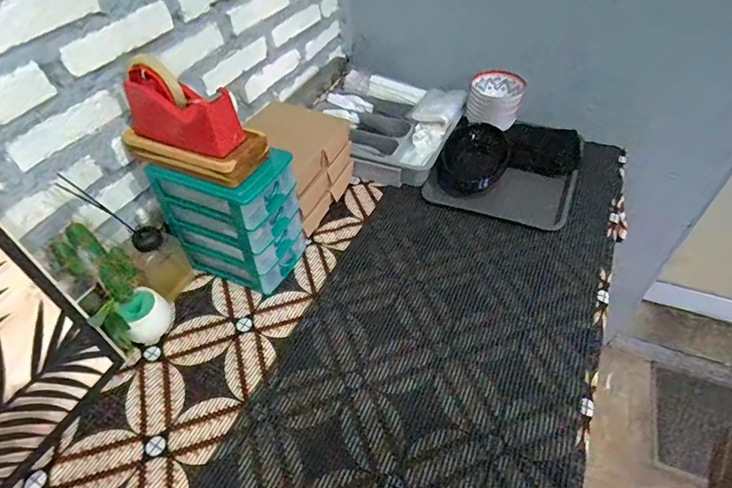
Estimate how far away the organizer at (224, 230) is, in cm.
75.2
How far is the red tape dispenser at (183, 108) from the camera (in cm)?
62.3
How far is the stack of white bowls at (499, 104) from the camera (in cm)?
103.0
